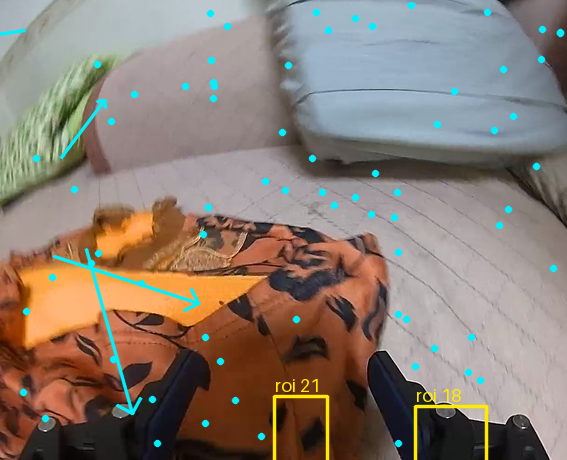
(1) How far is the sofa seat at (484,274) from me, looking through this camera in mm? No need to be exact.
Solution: Close to 198 mm.
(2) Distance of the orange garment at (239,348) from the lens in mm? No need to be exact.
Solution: 137 mm.
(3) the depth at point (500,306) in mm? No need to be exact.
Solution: Point (500,306) sits about 173 mm away.
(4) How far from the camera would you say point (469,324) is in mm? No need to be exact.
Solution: That's 169 mm.
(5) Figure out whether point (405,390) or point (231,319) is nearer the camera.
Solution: I'd say point (405,390).
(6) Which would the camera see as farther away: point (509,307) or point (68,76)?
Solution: Point (68,76), it's more distant.
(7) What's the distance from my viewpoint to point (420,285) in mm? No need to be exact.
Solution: Approximately 203 mm.
